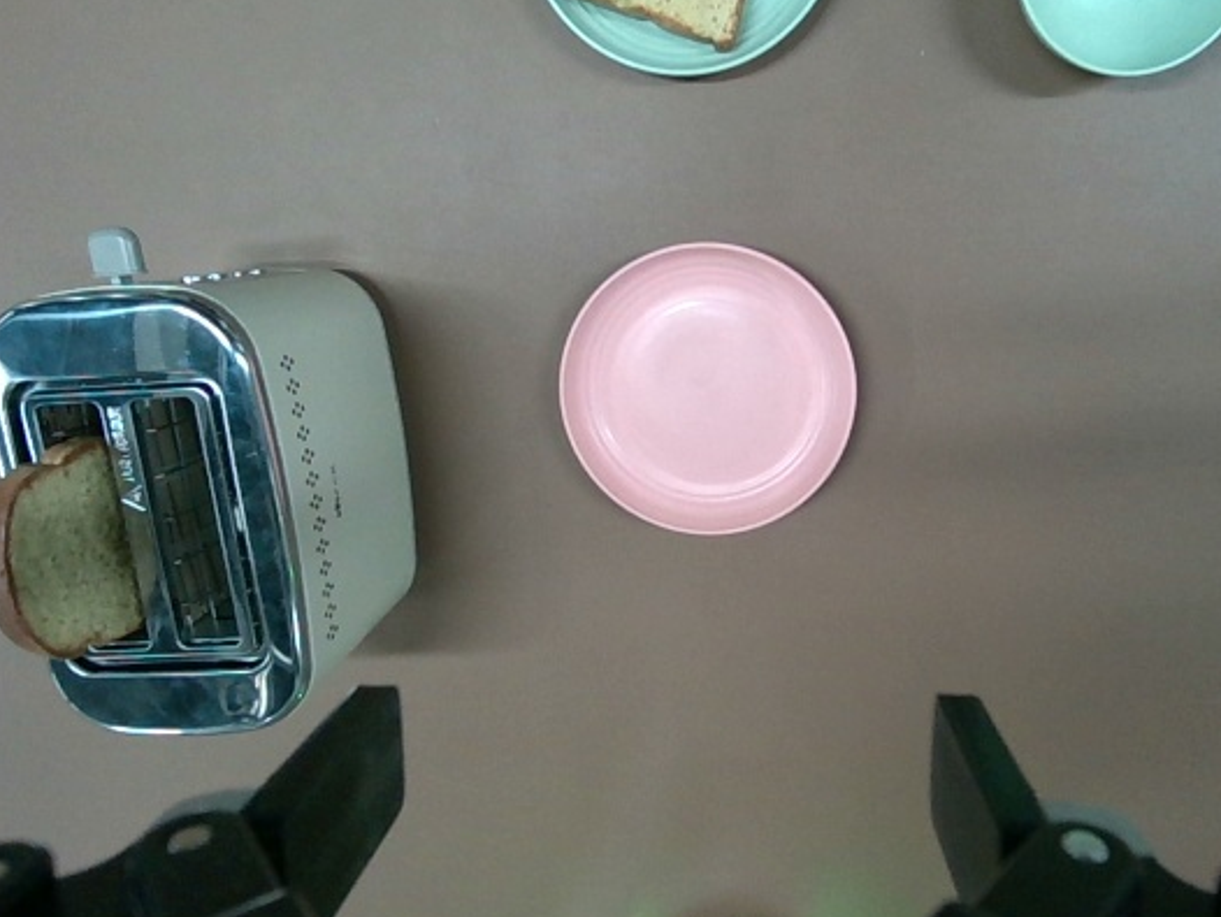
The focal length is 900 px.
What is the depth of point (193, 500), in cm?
48.6
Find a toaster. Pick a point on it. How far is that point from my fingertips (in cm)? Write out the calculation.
Where the fingertips would meet: at (670, 742), depth ≈ 16.4 cm
Toaster: at (237, 391), depth ≈ 45.8 cm
Ahead = object depth - fingertip depth = 45.8 - 16.4 = 29.4 cm
Right of the fingertips ≈ -24.0 cm
Down from the fingertips ≈ -6.8 cm
Distance = sqrt(ahead^2 + right^2 + down^2) = sqrt(29.4^2 + (-24.0)^2 + (-6.8)^2) = 38.6 cm
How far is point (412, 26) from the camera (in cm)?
58.5
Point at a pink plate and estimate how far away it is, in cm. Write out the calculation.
Position in the image: (706, 370)
Edge pixels: (560, 388), (855, 388)
Size in the image = 855 - 560 = 295 px
Actual size ≈ 20.0 cm
Distance = focal length * actual size / size in the image = 900 * 20.0 / 295 = 61.0 cm
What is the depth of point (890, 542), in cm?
63.7
